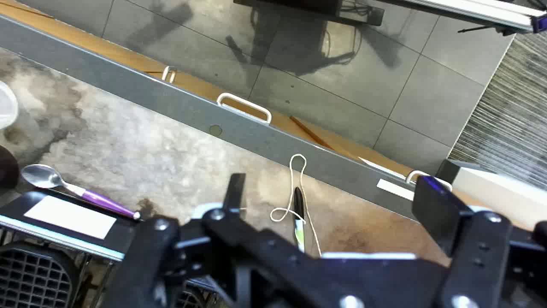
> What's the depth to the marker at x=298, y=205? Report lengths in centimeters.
Roughly 50.5 centimeters
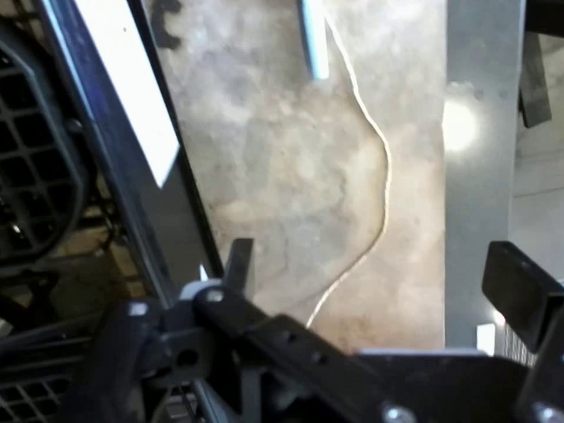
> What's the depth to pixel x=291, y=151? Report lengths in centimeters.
Roughly 28.1 centimeters
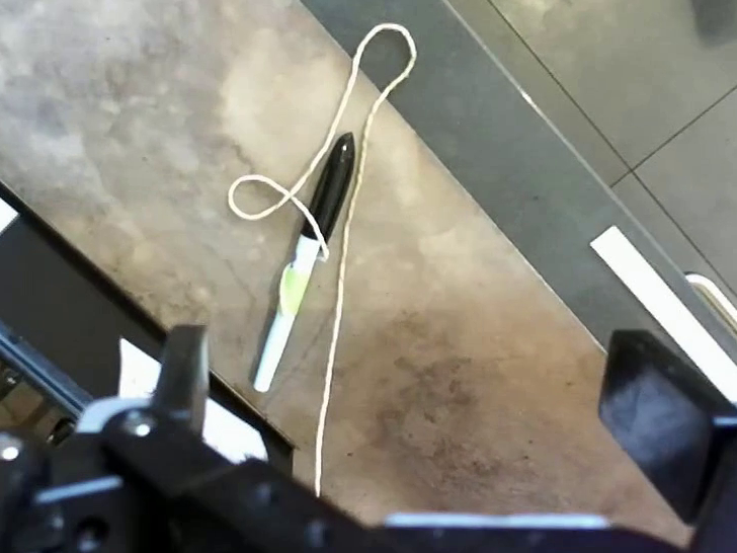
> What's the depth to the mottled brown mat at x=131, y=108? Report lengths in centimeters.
Roughly 34.6 centimeters
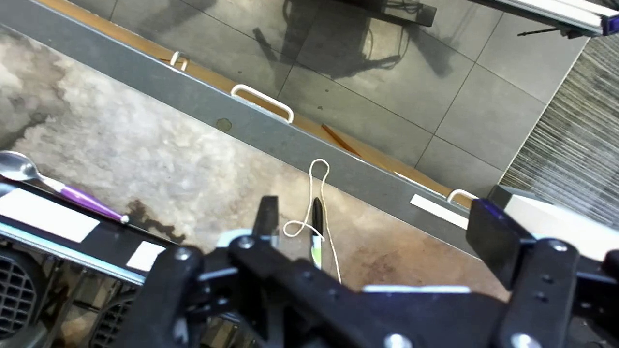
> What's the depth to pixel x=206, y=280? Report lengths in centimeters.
Roughly 10.9 centimeters
